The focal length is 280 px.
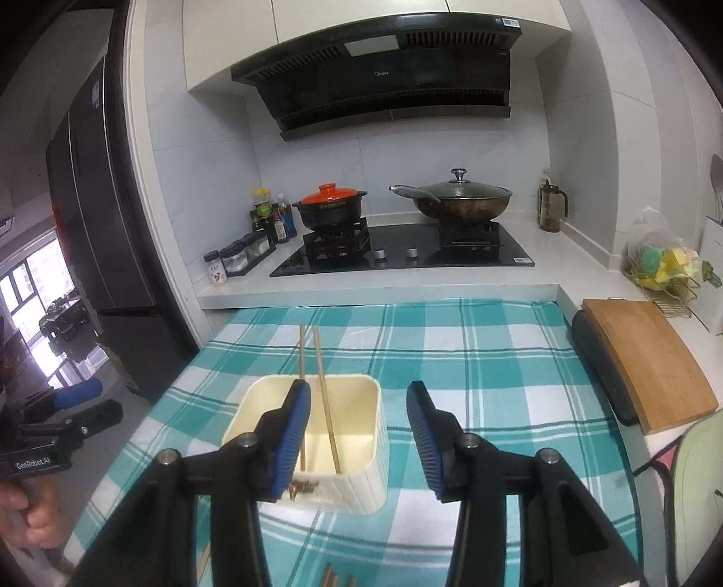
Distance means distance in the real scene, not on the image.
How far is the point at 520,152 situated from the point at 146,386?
217.8 cm

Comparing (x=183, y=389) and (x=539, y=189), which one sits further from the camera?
(x=539, y=189)

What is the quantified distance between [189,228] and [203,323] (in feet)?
1.029

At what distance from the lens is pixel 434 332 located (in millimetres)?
538

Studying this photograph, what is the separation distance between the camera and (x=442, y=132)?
909 millimetres

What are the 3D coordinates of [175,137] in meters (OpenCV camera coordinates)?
(-0.588, -0.514, 0.641)

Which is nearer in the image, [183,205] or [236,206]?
[183,205]

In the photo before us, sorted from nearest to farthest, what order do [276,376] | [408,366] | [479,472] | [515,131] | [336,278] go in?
[479,472] → [276,376] → [408,366] → [336,278] → [515,131]

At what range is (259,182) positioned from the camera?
3.695ft

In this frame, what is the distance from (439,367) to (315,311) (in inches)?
13.47

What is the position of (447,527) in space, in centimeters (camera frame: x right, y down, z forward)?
(9.8, 25.6, 21.5)

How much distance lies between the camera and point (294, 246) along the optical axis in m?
1.064

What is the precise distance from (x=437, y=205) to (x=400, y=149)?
0.435m

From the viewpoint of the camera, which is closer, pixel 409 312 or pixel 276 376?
pixel 276 376

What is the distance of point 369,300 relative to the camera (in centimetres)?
65.6

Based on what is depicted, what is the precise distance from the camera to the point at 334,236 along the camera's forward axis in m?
0.886

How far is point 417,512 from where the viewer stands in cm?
24.2

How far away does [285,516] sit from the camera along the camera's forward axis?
251 mm

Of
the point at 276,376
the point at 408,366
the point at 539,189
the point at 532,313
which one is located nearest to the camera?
the point at 276,376

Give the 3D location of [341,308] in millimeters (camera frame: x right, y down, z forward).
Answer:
(-48, 36, 672)

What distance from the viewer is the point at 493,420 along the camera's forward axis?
1.097 ft

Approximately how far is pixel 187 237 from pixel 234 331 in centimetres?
36.5

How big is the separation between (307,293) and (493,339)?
44.5cm
